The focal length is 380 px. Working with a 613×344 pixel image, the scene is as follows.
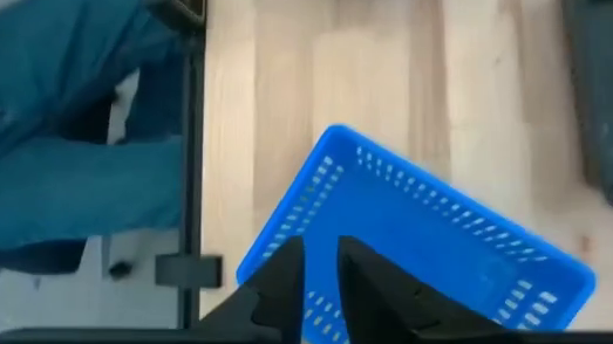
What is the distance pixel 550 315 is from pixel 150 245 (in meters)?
0.907

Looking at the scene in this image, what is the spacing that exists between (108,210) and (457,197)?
37.9 centimetres

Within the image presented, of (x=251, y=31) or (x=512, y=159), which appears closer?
(x=512, y=159)

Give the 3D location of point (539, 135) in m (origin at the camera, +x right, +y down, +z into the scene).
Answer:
(0.145, -0.023, 0.246)

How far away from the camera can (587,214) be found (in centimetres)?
23.4

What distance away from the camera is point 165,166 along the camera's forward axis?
1.341 feet

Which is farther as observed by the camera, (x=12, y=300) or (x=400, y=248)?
(x=12, y=300)

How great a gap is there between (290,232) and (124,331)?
0.711 feet

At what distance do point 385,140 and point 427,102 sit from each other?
0.124 ft

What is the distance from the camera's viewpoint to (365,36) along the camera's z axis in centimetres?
28.1

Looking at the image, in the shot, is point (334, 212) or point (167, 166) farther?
point (167, 166)

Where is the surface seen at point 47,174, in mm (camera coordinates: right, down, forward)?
(-306, 3, 429)

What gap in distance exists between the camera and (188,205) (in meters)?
0.298

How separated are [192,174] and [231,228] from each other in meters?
0.055

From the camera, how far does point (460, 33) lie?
0.266 meters

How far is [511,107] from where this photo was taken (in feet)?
0.827

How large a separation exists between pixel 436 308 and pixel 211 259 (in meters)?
0.239

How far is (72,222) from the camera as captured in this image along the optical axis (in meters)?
0.432

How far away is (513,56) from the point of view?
0.256 m

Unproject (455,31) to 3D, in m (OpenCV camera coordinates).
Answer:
(0.100, -0.095, 0.267)

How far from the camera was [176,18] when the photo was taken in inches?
11.30

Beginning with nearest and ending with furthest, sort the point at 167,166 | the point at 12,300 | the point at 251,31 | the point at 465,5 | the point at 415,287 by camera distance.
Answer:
the point at 415,287 → the point at 465,5 → the point at 251,31 → the point at 167,166 → the point at 12,300

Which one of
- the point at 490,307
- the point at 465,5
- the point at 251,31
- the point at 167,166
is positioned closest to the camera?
the point at 490,307
